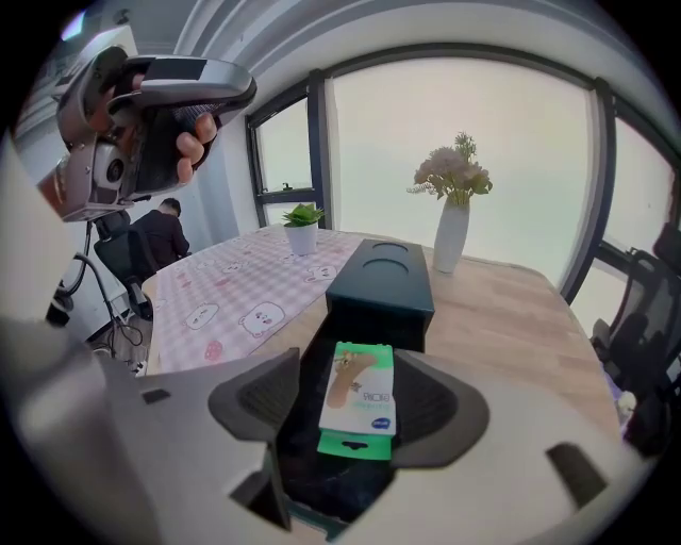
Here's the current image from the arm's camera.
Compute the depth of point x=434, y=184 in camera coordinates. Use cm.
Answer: Close to 33cm.
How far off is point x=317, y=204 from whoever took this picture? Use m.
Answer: Close to 1.13m.
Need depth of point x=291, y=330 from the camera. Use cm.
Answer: The depth is 25cm.
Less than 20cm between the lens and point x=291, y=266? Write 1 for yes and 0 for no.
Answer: 0
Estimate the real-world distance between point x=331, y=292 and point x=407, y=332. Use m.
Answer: 0.12m or so.
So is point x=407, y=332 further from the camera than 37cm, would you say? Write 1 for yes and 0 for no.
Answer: 0
